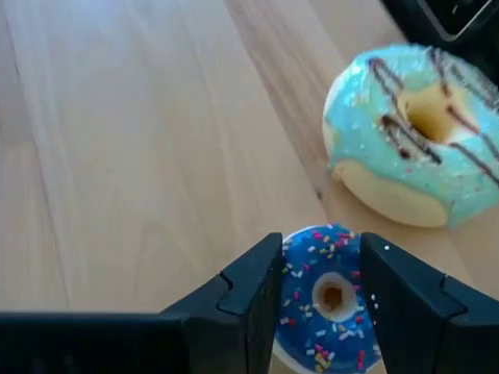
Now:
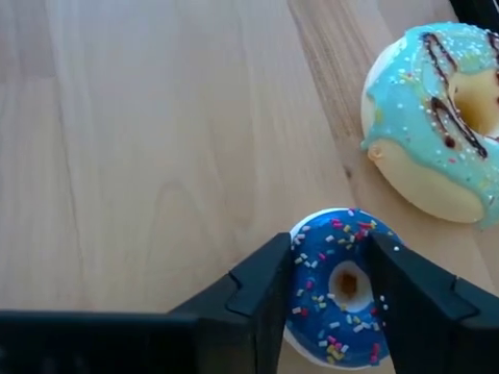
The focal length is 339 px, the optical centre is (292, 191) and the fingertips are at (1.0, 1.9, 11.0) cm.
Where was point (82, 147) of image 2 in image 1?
[64, 201]
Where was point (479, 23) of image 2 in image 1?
[425, 40]
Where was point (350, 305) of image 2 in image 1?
[335, 315]
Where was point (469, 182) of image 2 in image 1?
[428, 189]
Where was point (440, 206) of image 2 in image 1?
[407, 214]
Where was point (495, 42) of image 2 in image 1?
[436, 58]
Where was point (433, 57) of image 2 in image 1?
[380, 79]
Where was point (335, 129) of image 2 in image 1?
[302, 156]
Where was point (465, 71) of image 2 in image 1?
[411, 87]
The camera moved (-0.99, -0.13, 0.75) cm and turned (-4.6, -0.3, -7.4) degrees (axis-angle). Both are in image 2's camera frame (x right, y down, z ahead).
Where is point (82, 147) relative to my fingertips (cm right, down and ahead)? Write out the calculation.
Match in image 1: (64, 201)
Lens distortion: small, but the parallax is too slight for a reliable depth
Depth ≈ 10.9 cm
Right of the camera = (x - centre x) · depth / focal length = (82 - 292) · 10.9 / 339 = -6.8 cm
Down from the camera = (y - centre y) · depth / focal length = (147 - 191) · 10.9 / 339 = -1.4 cm
From the fingertips = (right, down, depth) - fingertips = (-6.8, -1.4, 10.9) - (1.0, 1.9, 11.0) = (-7.8, -3.3, -0.1) cm
Between the fingers? no
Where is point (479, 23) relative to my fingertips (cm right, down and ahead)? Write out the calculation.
Match in image 1: (425, 40)
Lens distortion: small
Without the rotation = (425, 40) rotated by (4.6, 0.3, 7.4) degrees = (453, 25)
Disparity in x = 453 - 479 = -26 px
Pixels from centre = 453 - 292 = 161 px
Depth = (focal length · move right - pixels from centre · move ahead) / disparity = (339 · (-0.99) - 161 · 0.75) / (-26) = (-335.61 - 120.75) / (-26) = -456.36 / (-26) = 17.6 cm
Right of the camera ≈ 9.9 cm
Down from the camera ≈ -8.9 cm
From the fingertips = (right, down, depth) - fingertips = (9.9, -8.9, 17.6) - (1.0, 1.9, 11.0) = (8.9, -10.8, 6.6) cm
Between the fingers? no
